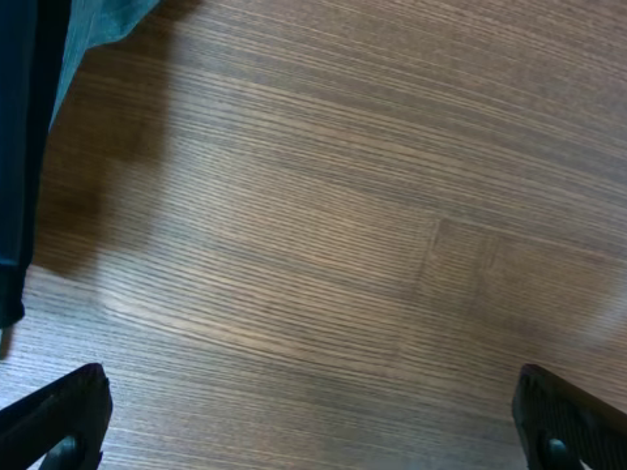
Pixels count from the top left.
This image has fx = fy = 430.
The photo places the surface at (418, 372) at a depth of 239 millimeters.
Measured from the camera, the surface at (448, 256) is 237 millimeters away.
The distance between the lens and the surface at (442, 360) is 241 millimeters.
The camera sees the surface at (284, 54) at a depth of 219 millimeters.
Relative to the camera, the surface at (293, 67) sits at a depth of 220 millimeters.
